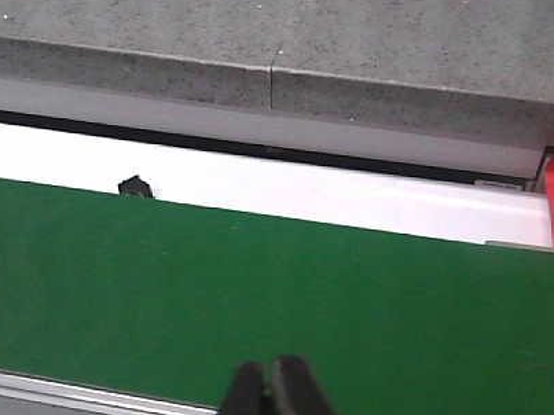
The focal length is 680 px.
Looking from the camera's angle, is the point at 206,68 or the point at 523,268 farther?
the point at 206,68

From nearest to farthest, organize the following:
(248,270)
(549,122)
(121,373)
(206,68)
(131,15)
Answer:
(121,373), (248,270), (549,122), (206,68), (131,15)

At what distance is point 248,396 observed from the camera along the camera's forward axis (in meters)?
0.097

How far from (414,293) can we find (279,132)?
23.5cm

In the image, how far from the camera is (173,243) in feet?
1.360

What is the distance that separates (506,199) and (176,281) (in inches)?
11.67

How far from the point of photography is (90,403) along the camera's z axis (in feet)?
1.114

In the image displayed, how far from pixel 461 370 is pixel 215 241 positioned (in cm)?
16.2

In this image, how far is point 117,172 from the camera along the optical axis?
22.91 inches

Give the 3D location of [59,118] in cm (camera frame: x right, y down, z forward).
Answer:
(-20.1, -8.2, 62.7)

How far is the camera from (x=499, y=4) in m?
0.612

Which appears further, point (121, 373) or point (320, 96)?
point (320, 96)

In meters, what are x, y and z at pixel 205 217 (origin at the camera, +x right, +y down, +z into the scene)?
(-0.046, 0.007, 0.433)

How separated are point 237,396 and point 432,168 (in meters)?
0.499

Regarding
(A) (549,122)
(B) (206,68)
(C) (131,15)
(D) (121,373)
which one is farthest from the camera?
(C) (131,15)

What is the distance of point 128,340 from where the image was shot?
359mm

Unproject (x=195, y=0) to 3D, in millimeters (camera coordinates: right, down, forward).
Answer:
(-73, -185, 612)

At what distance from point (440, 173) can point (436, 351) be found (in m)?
0.247

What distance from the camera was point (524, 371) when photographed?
0.349 m

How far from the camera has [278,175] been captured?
57.9 cm

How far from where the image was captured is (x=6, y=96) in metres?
0.621

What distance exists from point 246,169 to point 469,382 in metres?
0.297

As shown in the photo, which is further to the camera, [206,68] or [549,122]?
[206,68]
